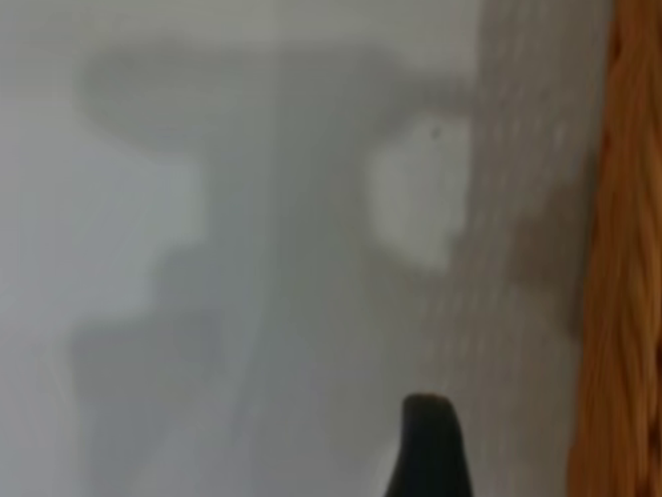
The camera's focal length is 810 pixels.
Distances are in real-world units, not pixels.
A straight line from the spot at pixel [3, 95] to the spot at pixel [9, 448] would be 0.102 m long.
The distance from the camera to the spot at pixel [9, 448] is 0.240 m.
The range from the camera to the spot at pixel [576, 340] is 0.256 m.
The spot at pixel [105, 223] lies at roughly 0.238 m from the camera.
The depth of the spot at pixel [3, 95] is 0.233 m.
